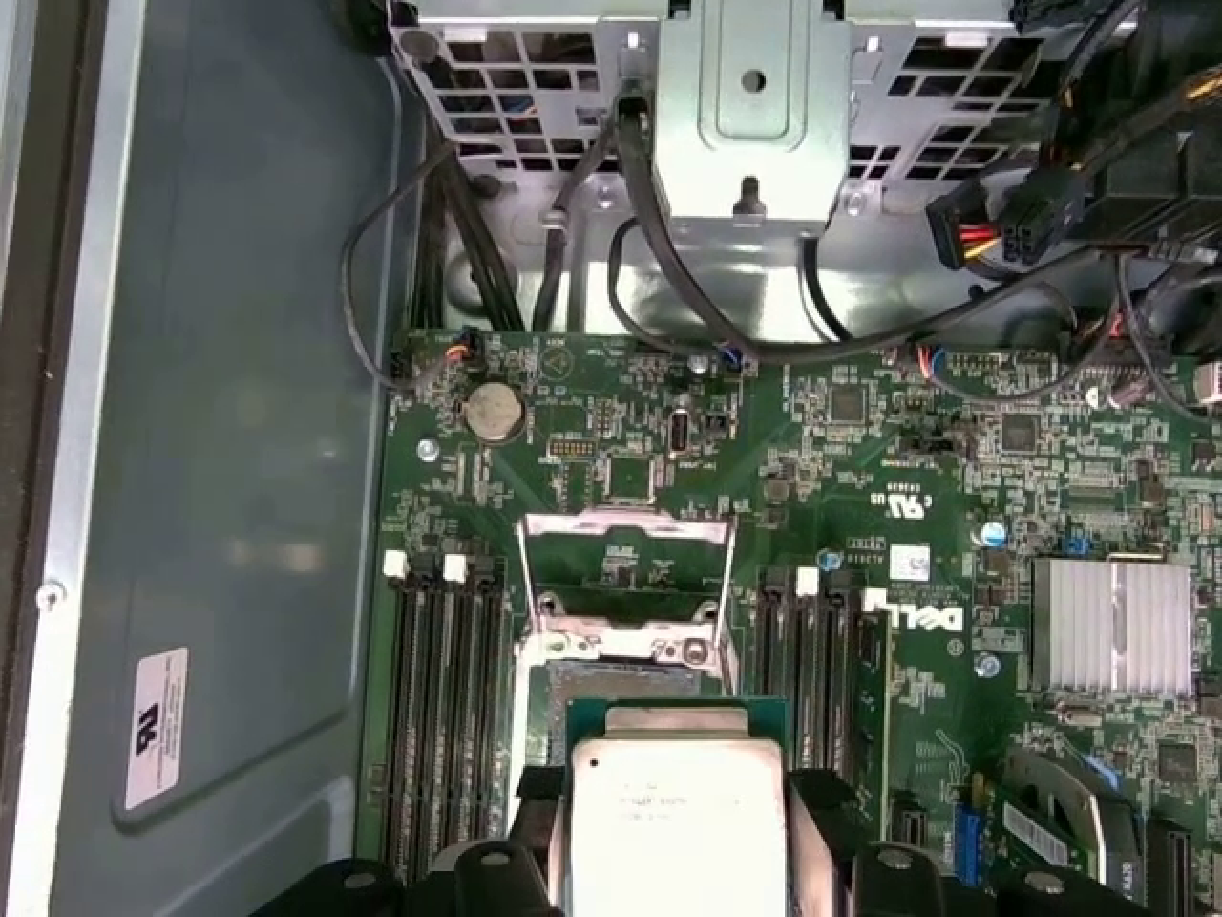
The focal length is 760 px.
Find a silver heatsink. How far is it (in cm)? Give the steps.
Position in the image: (1114, 619)
Endpoints: (1110, 690), (1114, 562)
Size in the image = √((1114 − 1110)² + (690 − 562)²) = 128 px
Physical size ≈ 4.1 cm
Distance = focal length × physical size / size in the image = 760 × 4.1 / 128 = 24.3 cm
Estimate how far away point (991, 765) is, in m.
0.25
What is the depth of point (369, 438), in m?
0.26
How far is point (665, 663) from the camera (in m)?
0.26
